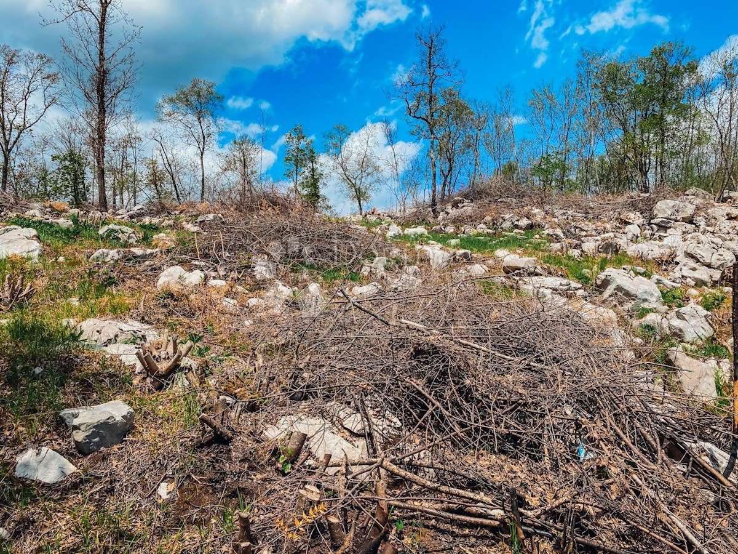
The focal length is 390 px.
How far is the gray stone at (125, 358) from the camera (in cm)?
317.0
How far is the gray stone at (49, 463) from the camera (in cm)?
207.4
